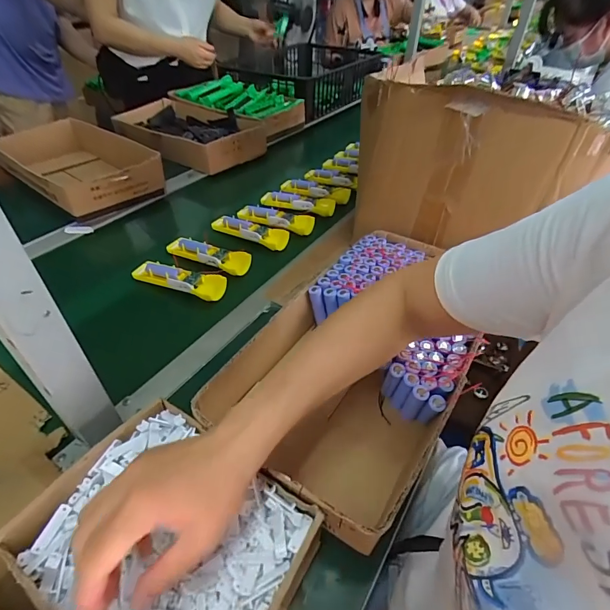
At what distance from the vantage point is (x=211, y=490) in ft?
0.89

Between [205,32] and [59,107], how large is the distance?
578mm

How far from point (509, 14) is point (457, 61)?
0.85m

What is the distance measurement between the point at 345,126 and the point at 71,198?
2.720 feet

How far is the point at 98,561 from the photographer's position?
0.769 ft

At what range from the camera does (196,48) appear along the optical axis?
97.3 centimetres

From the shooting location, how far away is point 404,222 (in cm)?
68.8

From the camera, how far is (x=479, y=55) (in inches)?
67.52

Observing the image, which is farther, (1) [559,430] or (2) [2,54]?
(2) [2,54]

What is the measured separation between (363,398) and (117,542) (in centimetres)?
31.2

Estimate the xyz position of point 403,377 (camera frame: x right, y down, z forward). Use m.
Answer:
(0.111, 0.082, 0.431)

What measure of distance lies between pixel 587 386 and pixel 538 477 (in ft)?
0.18

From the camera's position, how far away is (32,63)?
3.838ft

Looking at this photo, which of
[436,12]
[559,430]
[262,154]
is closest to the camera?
[559,430]

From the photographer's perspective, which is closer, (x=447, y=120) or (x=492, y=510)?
(x=492, y=510)

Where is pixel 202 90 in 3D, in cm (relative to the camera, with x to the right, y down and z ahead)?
(-28.6, -59.9, 106.7)

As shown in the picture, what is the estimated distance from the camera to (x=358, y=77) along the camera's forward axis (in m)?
1.21

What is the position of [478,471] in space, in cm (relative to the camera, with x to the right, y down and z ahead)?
(10.8, 10.4, 23.8)

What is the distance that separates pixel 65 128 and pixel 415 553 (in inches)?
43.15

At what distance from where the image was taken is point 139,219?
2.723 feet

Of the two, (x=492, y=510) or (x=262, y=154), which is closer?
(x=492, y=510)

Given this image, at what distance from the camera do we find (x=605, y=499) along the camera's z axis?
0.16 m

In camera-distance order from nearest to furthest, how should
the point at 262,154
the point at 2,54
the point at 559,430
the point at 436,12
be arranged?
the point at 559,430 < the point at 262,154 < the point at 2,54 < the point at 436,12
